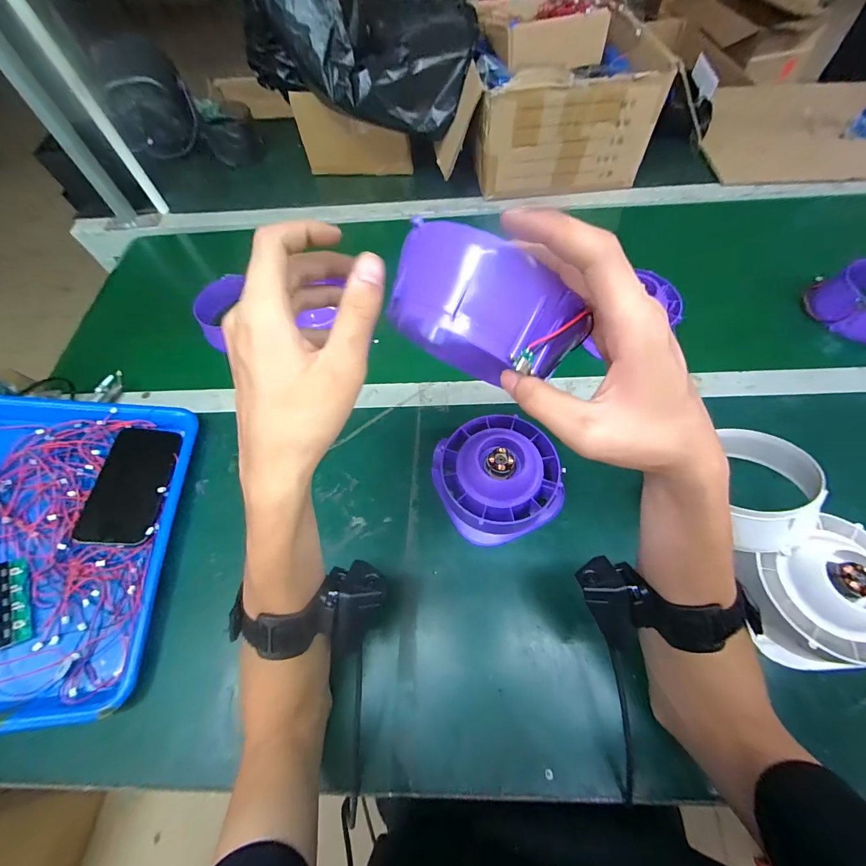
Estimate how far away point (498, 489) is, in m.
0.37
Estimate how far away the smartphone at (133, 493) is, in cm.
44.0
